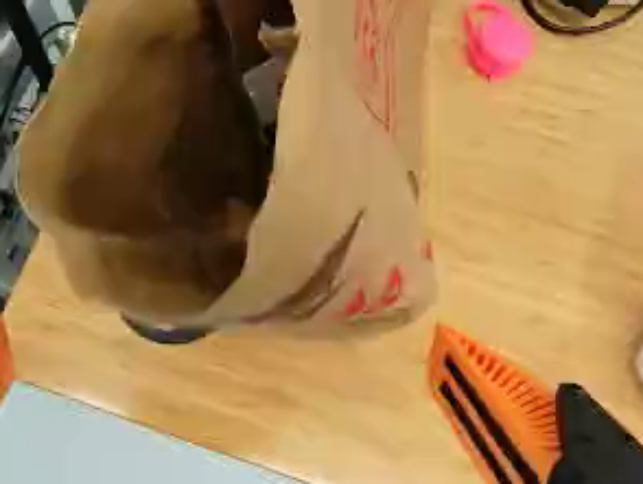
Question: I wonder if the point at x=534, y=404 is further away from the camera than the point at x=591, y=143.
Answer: No.

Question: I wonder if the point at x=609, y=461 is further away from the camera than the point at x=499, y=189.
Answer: No.

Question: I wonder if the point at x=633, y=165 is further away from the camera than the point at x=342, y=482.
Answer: Yes.

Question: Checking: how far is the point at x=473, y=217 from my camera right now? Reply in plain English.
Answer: Roughly 454 mm from the viewpoint.

